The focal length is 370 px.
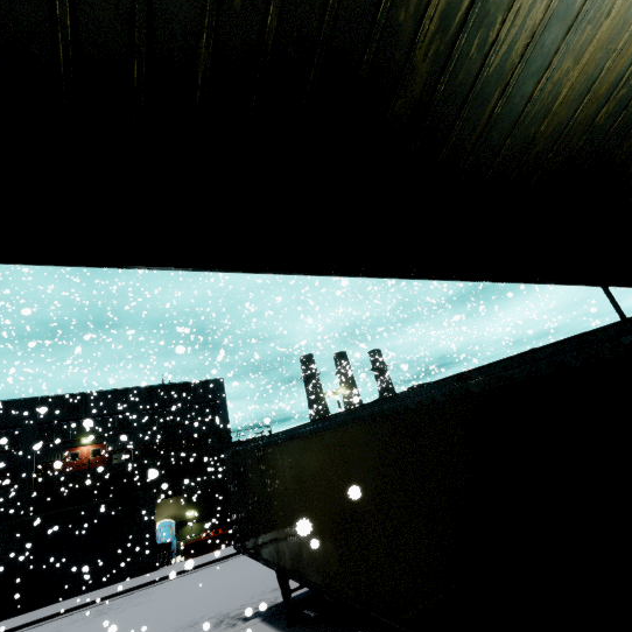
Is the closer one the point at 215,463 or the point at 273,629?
the point at 273,629

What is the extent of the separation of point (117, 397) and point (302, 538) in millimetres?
34177

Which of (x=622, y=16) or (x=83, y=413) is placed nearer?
(x=622, y=16)

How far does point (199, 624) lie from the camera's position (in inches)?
451

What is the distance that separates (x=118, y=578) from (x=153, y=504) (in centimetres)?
438

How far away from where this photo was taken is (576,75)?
14.8 feet

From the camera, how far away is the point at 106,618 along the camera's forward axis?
625 inches

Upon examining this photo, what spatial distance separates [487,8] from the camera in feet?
11.8

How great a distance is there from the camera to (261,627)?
28.9ft

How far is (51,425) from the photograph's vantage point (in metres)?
32.8

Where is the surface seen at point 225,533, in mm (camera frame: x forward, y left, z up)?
(27303, 6493, -15686)

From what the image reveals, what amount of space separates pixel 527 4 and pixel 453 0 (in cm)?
94

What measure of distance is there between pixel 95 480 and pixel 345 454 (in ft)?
114

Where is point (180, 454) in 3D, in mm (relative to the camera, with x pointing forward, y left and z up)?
(32931, 11793, -12030)

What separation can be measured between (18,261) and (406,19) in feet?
14.1

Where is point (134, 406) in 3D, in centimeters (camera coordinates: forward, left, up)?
(3584, 1713, -856)

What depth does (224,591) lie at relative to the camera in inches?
584

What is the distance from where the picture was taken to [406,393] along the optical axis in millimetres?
4624

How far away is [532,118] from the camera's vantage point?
4682 mm

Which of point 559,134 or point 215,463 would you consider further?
point 215,463

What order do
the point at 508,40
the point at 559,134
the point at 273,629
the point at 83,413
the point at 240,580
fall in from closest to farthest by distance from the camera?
1. the point at 508,40
2. the point at 559,134
3. the point at 273,629
4. the point at 240,580
5. the point at 83,413

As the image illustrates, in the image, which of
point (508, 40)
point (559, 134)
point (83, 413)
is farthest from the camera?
point (83, 413)

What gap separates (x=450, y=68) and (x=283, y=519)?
27.4 feet
